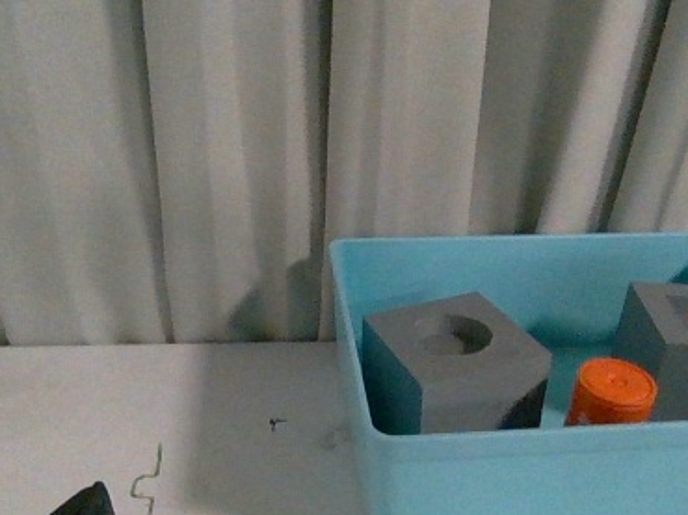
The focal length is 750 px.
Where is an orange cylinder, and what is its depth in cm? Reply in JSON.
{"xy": [616, 391], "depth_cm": 43.5}
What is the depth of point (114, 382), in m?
0.585
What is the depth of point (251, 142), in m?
0.528
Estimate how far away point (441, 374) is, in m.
0.436
